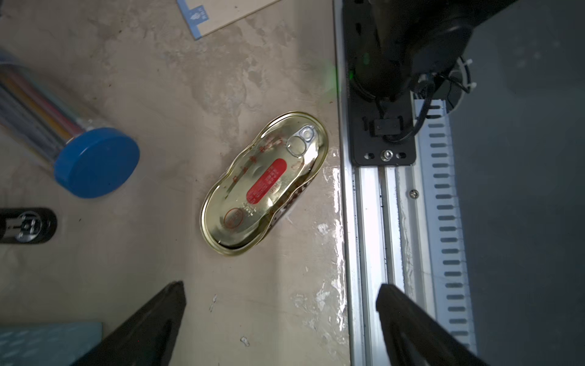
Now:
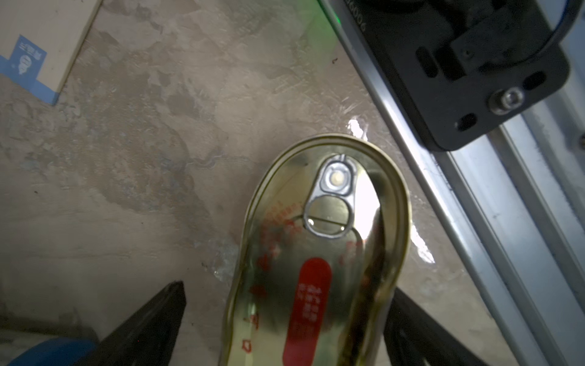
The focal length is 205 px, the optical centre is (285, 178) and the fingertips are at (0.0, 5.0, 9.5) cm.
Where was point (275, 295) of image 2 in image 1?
[259, 164]
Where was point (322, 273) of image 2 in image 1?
[282, 167]
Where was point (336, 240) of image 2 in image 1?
[294, 157]
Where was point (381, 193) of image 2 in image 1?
[320, 149]
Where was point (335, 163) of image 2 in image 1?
[309, 128]
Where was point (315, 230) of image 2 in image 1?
[289, 148]
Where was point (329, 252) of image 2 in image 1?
[289, 160]
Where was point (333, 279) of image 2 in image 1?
[285, 171]
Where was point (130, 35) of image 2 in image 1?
[250, 36]
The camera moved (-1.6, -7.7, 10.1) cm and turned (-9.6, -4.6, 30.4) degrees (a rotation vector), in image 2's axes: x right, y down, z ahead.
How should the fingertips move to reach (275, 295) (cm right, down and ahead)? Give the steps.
Match in image 1: (259, 164)
Lens distortion: small
With the camera's turn undone = (259, 164) rotated by (9.6, 4.6, -30.4) degrees = (262, 142)
Parallax in y = 142 - 295 = -153 px
Pixels from centre = 142 - 178 = -36 px
Depth = (focal length · move down - pixels from centre · move ahead) / parallax = (205 · (-7.7) - (-36) · 10.1) / (-153) = (-1578.5 - (-363.6)) / (-153) = -1214.9 / (-153) = 7.9 cm
Right of the camera ≈ -0.4 cm
Down from the camera ≈ 4.3 cm
From the fingertips = (right, down, depth) - fingertips = (-0.4, 4.3, 7.9) - (0.0, 5.0, 9.5) = (-0.4, -0.7, -1.6) cm
Between the fingers? maybe
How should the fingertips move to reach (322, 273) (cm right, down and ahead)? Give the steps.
Match in image 1: (282, 167)
Lens distortion: small
With the camera's turn undone = (282, 167) rotated by (9.6, 4.6, -30.4) degrees = (284, 132)
Parallax in y = 132 - 273 = -141 px
Pixels from centre = 132 - 178 = -46 px
Depth = (focal length · move down - pixels from centre · move ahead) / parallax = (205 · (-7.7) - (-46) · 10.1) / (-141) = (-1578.5 - (-464.6)) / (-141) = -1113.9 / (-141) = 7.9 cm
Right of the camera ≈ 1.5 cm
Down from the camera ≈ 3.5 cm
From the fingertips = (right, down, depth) - fingertips = (1.5, 3.5, 7.9) - (0.0, 5.0, 9.5) = (1.5, -1.5, -1.6) cm
Between the fingers? no
